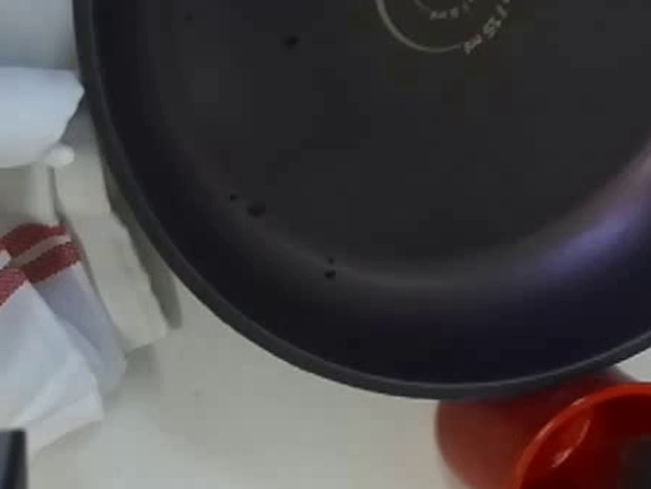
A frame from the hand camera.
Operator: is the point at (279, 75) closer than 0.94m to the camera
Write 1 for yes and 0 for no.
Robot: 1
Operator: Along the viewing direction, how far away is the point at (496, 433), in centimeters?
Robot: 44.2
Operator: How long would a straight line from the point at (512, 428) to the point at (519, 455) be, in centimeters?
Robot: 1.8
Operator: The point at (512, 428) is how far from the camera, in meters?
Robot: 0.434
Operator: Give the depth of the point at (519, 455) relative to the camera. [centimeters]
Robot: 41.8
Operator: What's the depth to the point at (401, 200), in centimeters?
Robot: 47.1
